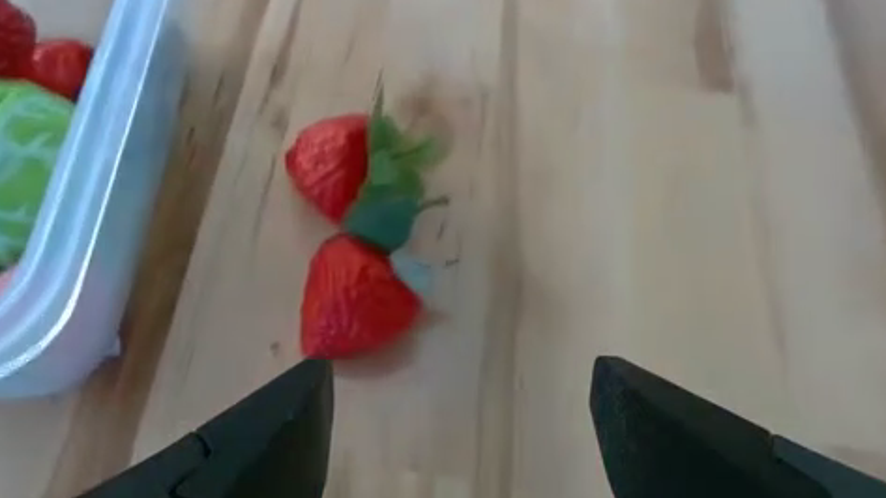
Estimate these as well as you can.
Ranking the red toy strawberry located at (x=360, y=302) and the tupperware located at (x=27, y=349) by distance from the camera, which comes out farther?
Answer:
the red toy strawberry
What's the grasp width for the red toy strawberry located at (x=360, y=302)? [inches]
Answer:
1.2 inches
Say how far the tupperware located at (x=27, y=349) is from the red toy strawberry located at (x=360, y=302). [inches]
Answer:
2.8 inches
